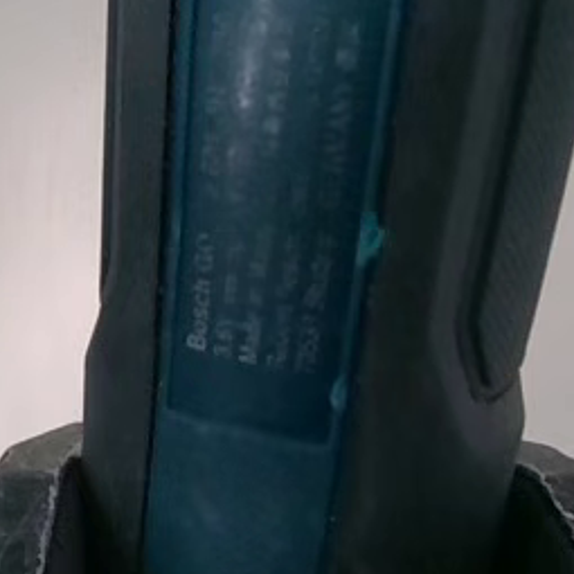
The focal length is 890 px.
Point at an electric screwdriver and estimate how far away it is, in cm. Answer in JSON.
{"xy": [359, 1], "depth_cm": 5.5}
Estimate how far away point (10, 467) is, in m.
0.077
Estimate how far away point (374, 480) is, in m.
0.063
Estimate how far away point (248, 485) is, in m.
0.064
